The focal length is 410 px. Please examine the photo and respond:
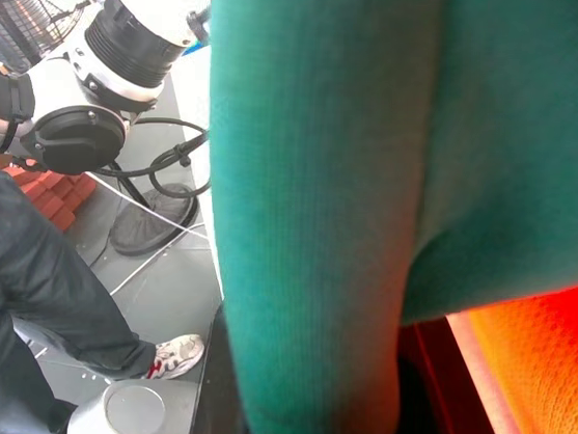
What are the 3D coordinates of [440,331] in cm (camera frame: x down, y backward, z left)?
(1.9, -6.8, -2.5)

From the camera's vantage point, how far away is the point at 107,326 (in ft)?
2.875

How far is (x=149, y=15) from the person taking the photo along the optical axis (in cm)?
24.6

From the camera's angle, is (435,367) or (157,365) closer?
(435,367)

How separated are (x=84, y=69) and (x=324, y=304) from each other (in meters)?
0.285

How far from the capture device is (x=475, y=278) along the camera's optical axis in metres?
0.062

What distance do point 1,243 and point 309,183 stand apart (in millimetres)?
770

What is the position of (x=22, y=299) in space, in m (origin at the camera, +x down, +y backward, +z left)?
(0.148, -0.728, 0.478)

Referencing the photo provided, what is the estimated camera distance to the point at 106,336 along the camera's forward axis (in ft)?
2.896

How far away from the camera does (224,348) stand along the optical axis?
0.064 m

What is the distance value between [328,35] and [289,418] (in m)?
0.048

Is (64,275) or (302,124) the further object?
(64,275)

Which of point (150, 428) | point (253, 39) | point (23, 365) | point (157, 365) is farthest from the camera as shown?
point (157, 365)

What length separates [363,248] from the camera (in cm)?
5.0

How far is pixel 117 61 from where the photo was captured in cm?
26.6

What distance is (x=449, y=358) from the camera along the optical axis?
6.5 centimetres

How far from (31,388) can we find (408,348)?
829mm
